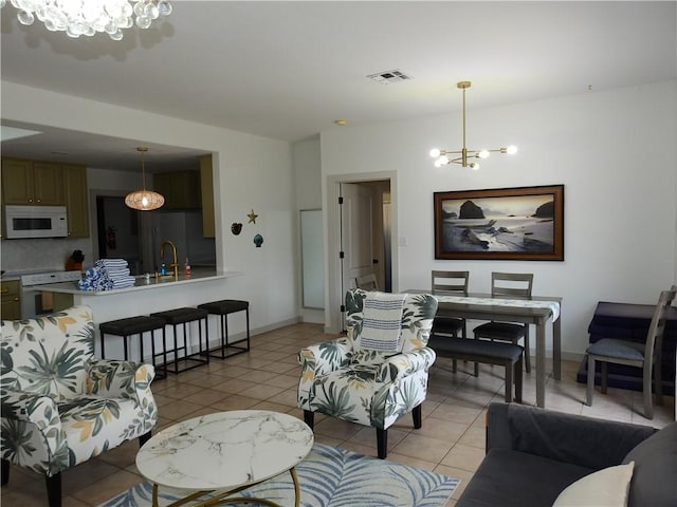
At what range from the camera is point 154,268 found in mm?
7668

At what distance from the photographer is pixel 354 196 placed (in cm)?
638

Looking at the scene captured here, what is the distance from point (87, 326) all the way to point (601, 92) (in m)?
4.81

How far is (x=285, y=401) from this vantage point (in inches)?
153

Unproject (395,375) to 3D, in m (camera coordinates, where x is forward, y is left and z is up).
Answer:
(2.90, -0.35, -0.75)

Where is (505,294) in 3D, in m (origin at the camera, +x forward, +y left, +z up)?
(4.61, -1.62, -0.40)

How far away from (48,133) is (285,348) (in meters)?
3.34

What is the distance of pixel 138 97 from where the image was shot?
14.3 feet

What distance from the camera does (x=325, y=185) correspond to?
20.3ft

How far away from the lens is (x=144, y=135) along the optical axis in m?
4.90

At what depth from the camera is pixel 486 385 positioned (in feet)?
13.7

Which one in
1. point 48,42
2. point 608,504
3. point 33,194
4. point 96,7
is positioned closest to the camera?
point 608,504

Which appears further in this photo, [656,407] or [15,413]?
[656,407]

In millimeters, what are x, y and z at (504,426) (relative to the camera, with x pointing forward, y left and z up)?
(2125, -743, -776)

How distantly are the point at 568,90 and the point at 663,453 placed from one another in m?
3.87

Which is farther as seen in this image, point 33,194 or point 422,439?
point 33,194

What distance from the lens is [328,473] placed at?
8.95 feet

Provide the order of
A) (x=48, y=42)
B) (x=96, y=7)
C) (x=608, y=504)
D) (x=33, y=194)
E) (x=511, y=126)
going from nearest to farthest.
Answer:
(x=608, y=504) < (x=96, y=7) < (x=48, y=42) < (x=511, y=126) < (x=33, y=194)

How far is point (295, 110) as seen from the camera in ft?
16.3

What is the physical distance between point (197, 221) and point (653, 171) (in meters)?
5.92

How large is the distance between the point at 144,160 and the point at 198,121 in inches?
57.4

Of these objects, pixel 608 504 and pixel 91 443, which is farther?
pixel 91 443

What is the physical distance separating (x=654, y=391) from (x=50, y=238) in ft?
23.5
